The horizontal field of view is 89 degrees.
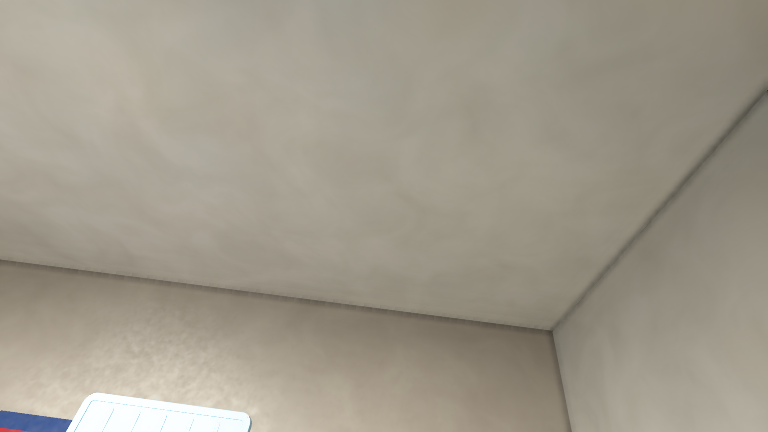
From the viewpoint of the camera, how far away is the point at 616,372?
1901mm

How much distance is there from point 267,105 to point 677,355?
189.7cm

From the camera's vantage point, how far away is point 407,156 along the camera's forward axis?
166.5 centimetres

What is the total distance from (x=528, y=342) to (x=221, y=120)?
227.9 cm

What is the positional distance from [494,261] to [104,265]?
2557 mm

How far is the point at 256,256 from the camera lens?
236.2 cm

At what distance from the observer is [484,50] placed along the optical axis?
1.296m

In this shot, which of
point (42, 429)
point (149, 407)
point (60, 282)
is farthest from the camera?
point (60, 282)

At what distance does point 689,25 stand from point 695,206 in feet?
2.346

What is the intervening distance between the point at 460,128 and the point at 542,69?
1.155 ft

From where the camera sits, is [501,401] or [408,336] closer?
[501,401]

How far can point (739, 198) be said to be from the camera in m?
1.343

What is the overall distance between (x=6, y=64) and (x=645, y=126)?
2474 mm

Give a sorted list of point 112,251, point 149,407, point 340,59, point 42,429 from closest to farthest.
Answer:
point 149,407 < point 340,59 < point 42,429 < point 112,251

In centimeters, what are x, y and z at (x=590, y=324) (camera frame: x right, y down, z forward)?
(116.1, 61.0, 218.8)

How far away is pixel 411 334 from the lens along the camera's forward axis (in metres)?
2.579

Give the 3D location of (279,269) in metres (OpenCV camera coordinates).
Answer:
(-0.657, 0.336, 2.444)

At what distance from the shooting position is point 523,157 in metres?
1.604

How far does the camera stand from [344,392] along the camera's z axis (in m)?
2.310

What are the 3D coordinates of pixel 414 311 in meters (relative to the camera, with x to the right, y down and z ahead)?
(0.209, 0.653, 2.661)

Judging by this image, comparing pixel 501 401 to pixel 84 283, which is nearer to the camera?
pixel 501 401

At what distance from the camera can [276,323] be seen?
256.7cm

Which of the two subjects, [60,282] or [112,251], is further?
[60,282]
